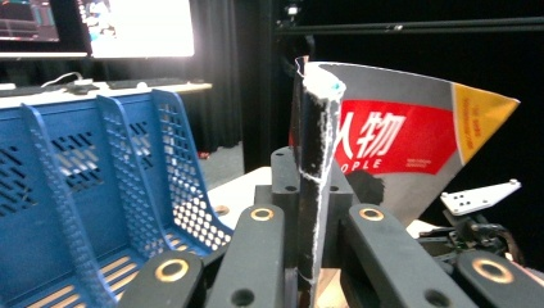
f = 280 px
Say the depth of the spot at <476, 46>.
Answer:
1.008 m.
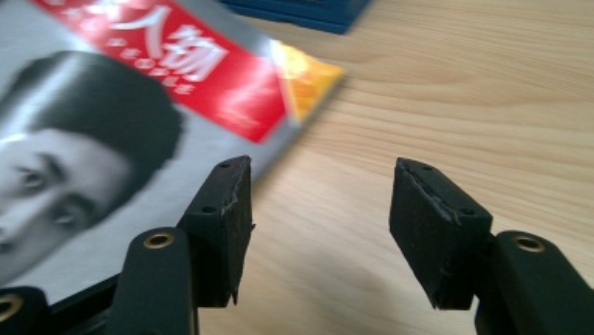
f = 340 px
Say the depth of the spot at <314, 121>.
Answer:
0.175 m.
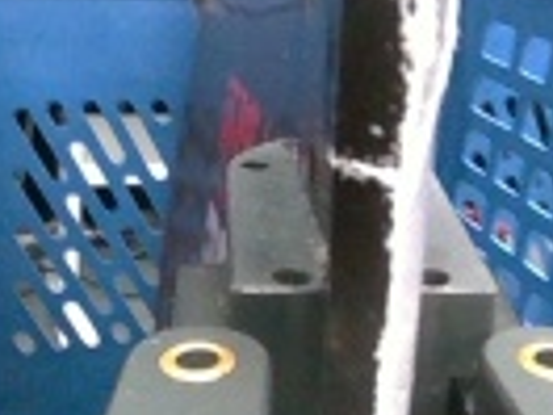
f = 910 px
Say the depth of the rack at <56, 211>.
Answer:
0.282 m.
